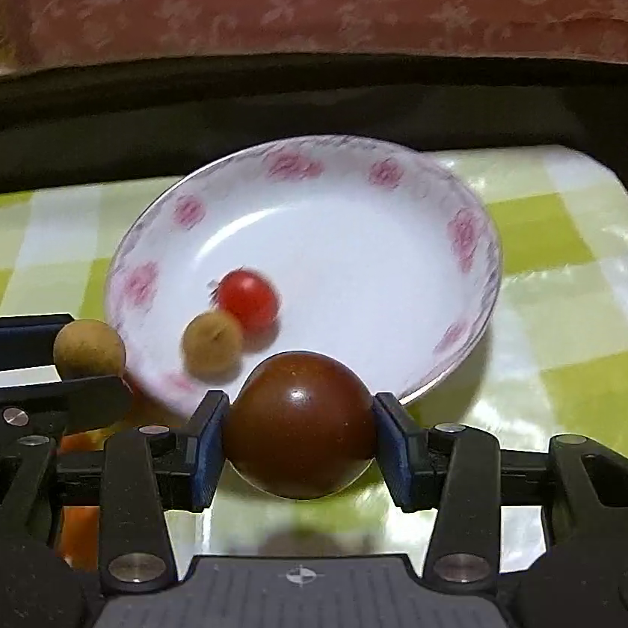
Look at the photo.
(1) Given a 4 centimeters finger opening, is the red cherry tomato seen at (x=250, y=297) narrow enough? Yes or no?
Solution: Yes
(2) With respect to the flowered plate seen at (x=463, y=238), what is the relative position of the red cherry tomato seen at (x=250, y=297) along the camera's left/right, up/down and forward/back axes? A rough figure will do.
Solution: 10 centimeters left, 3 centimeters down, 1 centimeter back
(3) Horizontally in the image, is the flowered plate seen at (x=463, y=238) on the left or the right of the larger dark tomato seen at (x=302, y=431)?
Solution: Right
